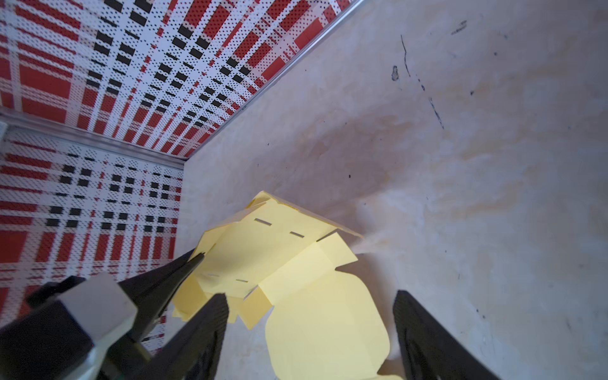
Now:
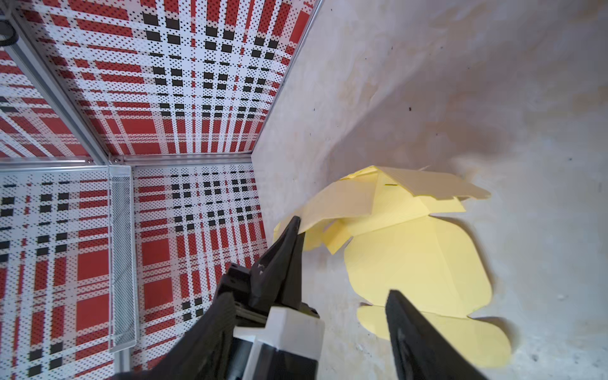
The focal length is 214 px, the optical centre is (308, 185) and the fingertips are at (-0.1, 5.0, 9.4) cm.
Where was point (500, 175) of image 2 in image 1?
[402, 250]
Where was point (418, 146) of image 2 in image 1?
[349, 209]
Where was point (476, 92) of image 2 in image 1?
[397, 182]
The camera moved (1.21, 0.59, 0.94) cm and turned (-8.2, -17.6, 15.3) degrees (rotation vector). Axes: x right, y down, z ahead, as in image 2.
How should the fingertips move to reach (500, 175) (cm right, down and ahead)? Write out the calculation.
Match in image 1: (402, 250)
Lens distortion: small, but non-square pixels can throw off triangulation
Depth by eye ~ 18.6 cm
Right of the camera = (x - centre x) * depth / focal length = (500 - 308) * 18.6 / 214 = 16.7 cm
Down from the camera = (y - centre y) * depth / focal length = (175 - 185) * 18.6 / 214 = -0.9 cm
Offset = (right, down, depth) - fingertips = (16.7, -0.9, 18.6) - (-0.1, 5.0, 9.4) = (16.8, -5.9, 9.2) cm
If I closed now, would that point be between the fingertips? no
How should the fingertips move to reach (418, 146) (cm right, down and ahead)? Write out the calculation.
Match in image 1: (349, 209)
Lens distortion: small, but non-square pixels can throw off triangulation
Depth by eye ~ 24.9 cm
Right of the camera ~ 12.9 cm
Down from the camera ~ -4.2 cm
Offset = (right, down, depth) - fingertips = (12.9, -4.2, 24.9) - (-0.1, 5.0, 9.4) = (13.0, -9.2, 15.5) cm
If I closed now, would that point be between the fingertips? no
